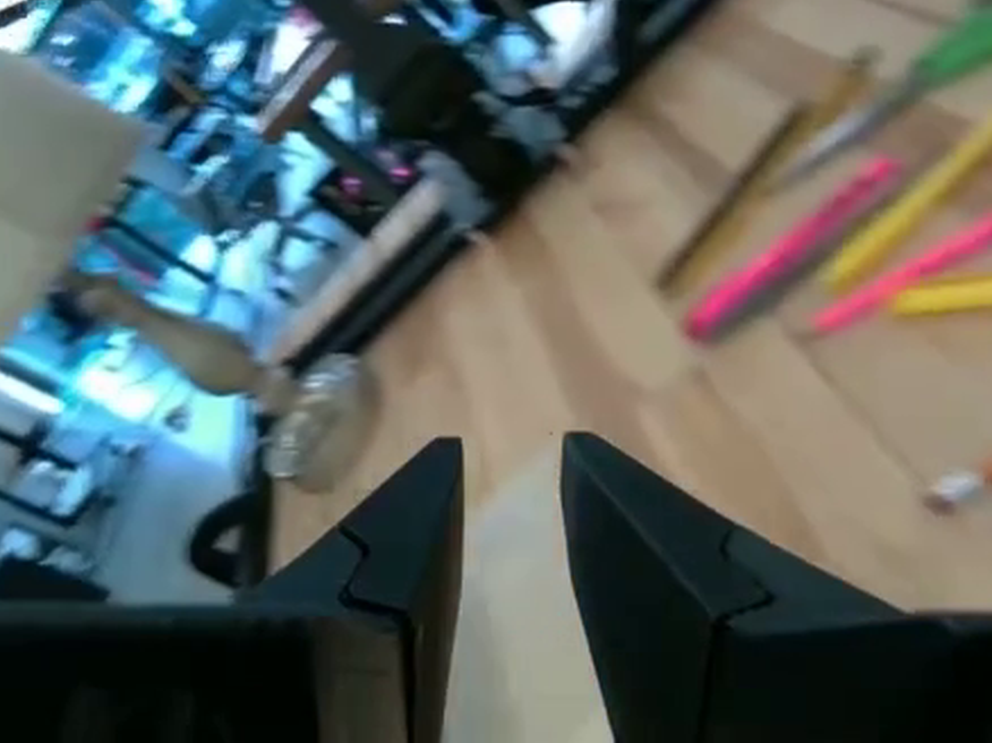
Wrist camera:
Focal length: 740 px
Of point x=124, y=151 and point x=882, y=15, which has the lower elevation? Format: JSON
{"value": "point x=882, y=15"}
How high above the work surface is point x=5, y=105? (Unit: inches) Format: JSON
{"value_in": 13.7}
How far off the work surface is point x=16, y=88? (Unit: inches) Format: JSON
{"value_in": 13.8}
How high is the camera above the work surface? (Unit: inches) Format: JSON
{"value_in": 12.2}
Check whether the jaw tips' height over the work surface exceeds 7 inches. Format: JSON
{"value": true}
